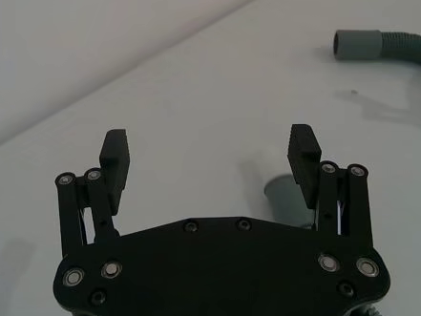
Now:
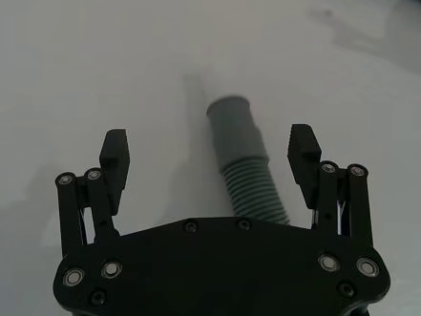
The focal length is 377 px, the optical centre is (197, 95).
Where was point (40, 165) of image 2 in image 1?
hidden
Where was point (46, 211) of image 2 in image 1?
hidden
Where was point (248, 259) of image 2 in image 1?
on the gripper
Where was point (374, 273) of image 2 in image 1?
on the gripper
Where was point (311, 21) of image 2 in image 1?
[339, 102]
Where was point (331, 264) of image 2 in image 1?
on the gripper
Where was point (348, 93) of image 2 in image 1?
[383, 160]
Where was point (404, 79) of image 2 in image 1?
out of view
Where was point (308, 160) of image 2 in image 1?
on the gripper
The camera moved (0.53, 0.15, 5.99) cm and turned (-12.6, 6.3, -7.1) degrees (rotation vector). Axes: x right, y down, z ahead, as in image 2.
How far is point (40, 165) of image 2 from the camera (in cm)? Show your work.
In image 1: hidden, so can't triangulate
Depth by eye ≈ 20.9 cm
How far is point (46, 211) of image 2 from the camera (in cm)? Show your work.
In image 1: hidden, so can't triangulate
Depth by eye ≈ 19.8 cm
